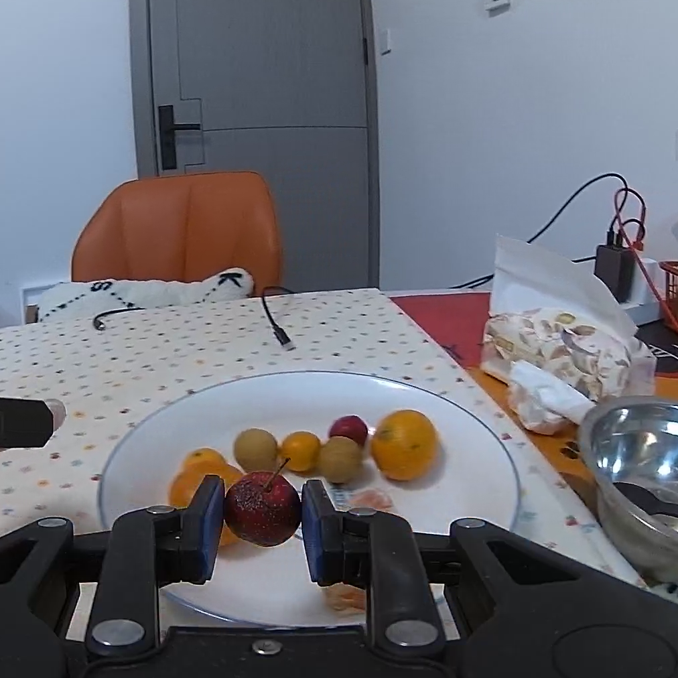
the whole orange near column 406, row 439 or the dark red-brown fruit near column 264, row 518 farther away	the whole orange
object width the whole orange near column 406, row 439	3.8 centimetres
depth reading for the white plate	21.4 centimetres
